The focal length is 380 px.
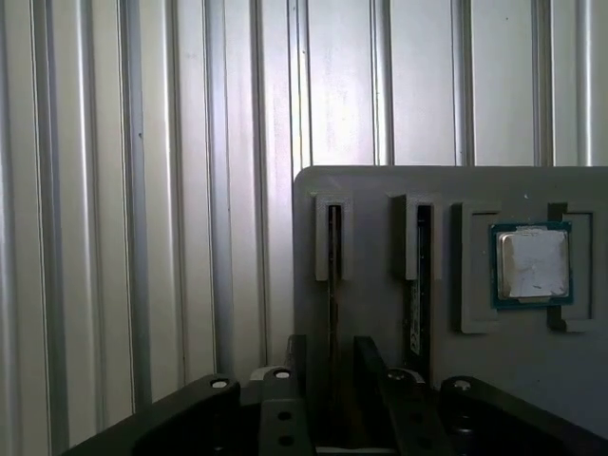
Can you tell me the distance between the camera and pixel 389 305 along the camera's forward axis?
6.80 inches

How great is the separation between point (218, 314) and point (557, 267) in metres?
0.15

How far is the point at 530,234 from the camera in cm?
16.1

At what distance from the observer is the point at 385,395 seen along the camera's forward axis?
0.10 meters

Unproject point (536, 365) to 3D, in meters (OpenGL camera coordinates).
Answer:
(0.109, -0.063, -0.175)

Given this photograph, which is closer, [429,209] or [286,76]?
[429,209]

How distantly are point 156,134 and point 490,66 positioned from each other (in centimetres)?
16.2

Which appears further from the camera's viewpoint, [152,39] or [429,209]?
[152,39]

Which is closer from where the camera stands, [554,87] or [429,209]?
[429,209]

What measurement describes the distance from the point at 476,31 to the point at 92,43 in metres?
0.18

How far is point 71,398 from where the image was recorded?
0.575 feet

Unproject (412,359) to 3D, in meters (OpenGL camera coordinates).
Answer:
(0.048, -0.057, -0.166)

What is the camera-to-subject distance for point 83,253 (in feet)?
0.57

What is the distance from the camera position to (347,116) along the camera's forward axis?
17.7cm

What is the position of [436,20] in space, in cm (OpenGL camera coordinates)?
(6.3, 10.1, -17.7)

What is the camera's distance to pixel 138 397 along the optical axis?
0.18m

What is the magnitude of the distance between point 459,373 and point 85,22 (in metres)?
0.24

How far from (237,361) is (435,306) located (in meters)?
0.09

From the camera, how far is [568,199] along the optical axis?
0.566 ft

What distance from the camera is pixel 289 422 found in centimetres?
8.7

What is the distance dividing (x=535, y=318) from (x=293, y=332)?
0.374 feet
